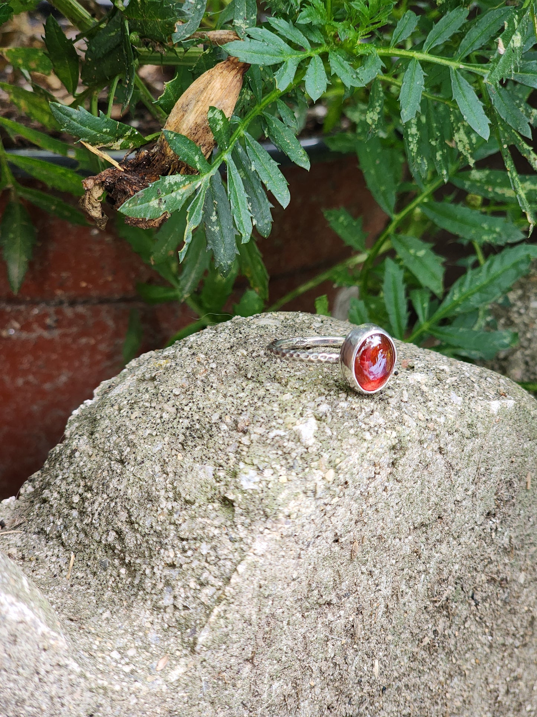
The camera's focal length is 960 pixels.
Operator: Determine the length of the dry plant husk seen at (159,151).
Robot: 4.0cm.
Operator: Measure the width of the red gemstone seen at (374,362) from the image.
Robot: 0.7cm.
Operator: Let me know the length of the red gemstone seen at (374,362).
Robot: 1.0cm.
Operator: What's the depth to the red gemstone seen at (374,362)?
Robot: 16.8cm.
